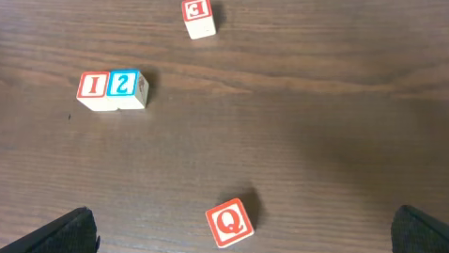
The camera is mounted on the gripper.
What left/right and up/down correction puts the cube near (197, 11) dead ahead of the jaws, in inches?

left 1.8 inches and up 1.6 inches

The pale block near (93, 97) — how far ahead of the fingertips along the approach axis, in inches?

8.1 inches

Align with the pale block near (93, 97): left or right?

left

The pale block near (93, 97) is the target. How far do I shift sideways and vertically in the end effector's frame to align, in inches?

left 5.7 inches and down 1.3 inches

